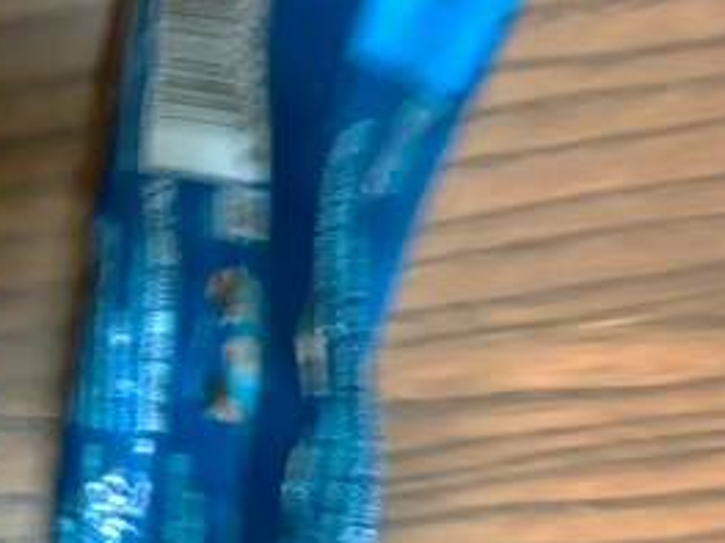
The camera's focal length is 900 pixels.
10 inches: is the point at [718, 478] farther than that from the camera? (yes/no)
no
The point at [671, 147] vs the point at [356, 299]: how much deeper into the scene is the first, in inches? Round it. Just the number.
2
I'm trying to tell which is farther from the camera, the point at [505, 541] or the point at [208, 186].
point at [505, 541]
Say the depth of the point at [274, 406]. I need it in inches. Round it. Just the number.
4
Range to the point at [266, 73], in inches? Round it. Just the number.
4
Distance of the point at [718, 478] relative to the point at [274, 406], in inches? Round it. Just the number.
4
how far between the point at [671, 147] and the point at [208, 186]
I need it in inches. Round it. Just the number.
4
